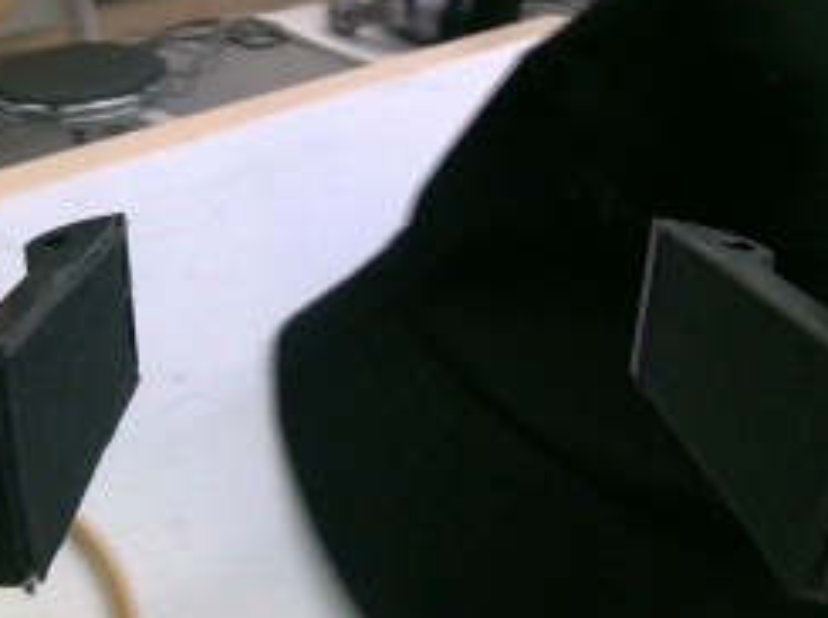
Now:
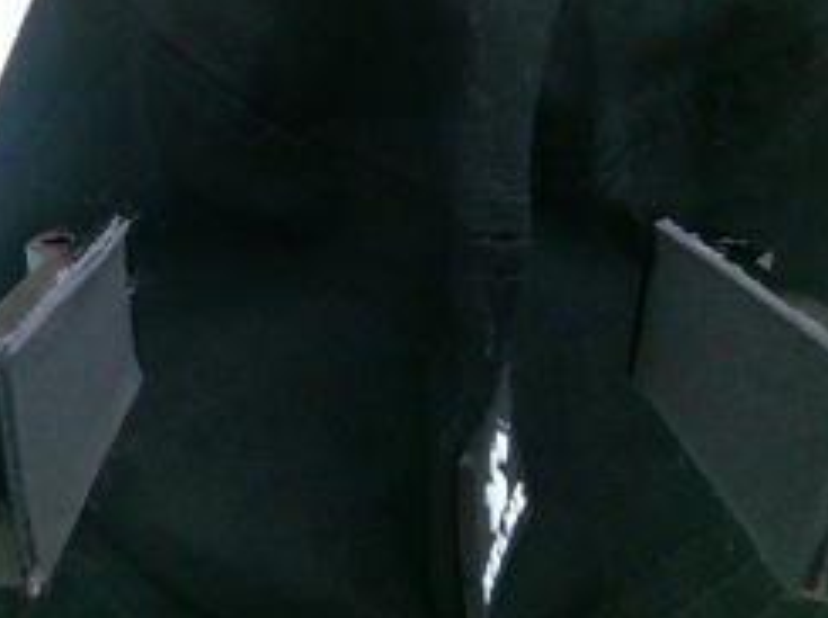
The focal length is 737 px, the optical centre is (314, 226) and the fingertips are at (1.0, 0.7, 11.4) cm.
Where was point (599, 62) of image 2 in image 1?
out of view
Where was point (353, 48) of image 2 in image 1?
[711, 147]
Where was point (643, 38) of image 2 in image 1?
out of view
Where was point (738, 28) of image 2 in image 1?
out of view
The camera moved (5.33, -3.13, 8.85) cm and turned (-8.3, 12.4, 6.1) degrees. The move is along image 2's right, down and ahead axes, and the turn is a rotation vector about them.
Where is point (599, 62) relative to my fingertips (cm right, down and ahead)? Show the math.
Match in image 1: out of view, so can't triangulate
Estimated depth: about 12.9 cm
Right of the camera = (x - centre x) * depth / focal length = (599 - 314) * 12.9 / 737 = 5.0 cm
Down from the camera = (y - centre y) * depth / focal length = (62 - 226) * 12.9 / 737 = -2.9 cm
From the fingertips = (right, down, depth) - fingertips = (5.0, -2.9, 12.9) - (1.0, 0.7, 11.4) = (4.0, -3.6, 1.5) cm
Between the fingers? no
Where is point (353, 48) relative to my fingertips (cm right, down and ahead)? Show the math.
Match in image 1: (711, 147)
Lens distortion: small
Corrected for the turn = (711, 147) rotated by (8.3, -12.4, -6.1) degrees = (517, 16)
Parallax in x = 517 - 353 = 164 px
Pixels from centre = 517 - 314 = 203 px
Depth = (focal length * move right - pixels from centre * move ahead) / parallax = (737 * 5.33 - 203 * 8.85) / 164 = (3928.21 - 1796.55) / 164 = 2131.66 / 164 = 13.0 cm
Right of the camera = (x - centre x) * depth / focal length = (353 - 314) * 13.0 / 737 = 0.7 cm
Down from the camera = (y - centre y) * depth / focal length = (48 - 226) * 13.0 / 737 = -3.1 cm
From the fingertips = (right, down, depth) - fingertips = (0.7, -3.1, 13.0) - (1.0, 0.7, 11.4) = (-0.3, -3.8, 1.6) cm
Between the fingers? no
